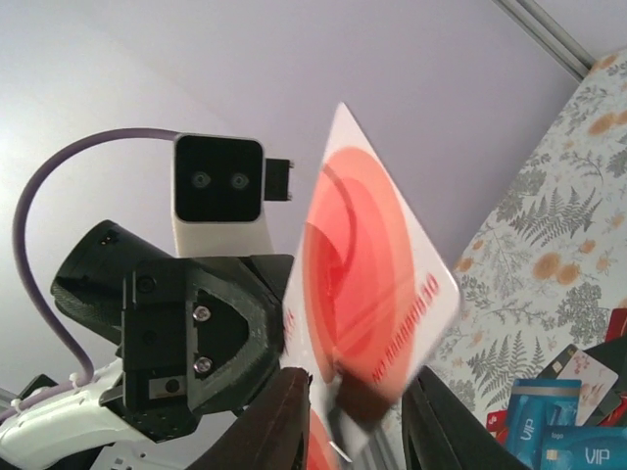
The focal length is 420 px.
In this photo, of the surface at (127, 304) and the surface at (230, 378), the one closer to the camera is the surface at (230, 378).
Comparing the surface at (204, 214) with the surface at (375, 245), the nearer to the camera is the surface at (375, 245).
The distance between the lens and the surface at (625, 418) is 322 millimeters.
Comparing the surface at (62, 63) and the surface at (115, 299), the more distant object is the surface at (62, 63).
In the real scene, the surface at (204, 214) and the surface at (115, 299) are separated by 95 millimeters, point to point.
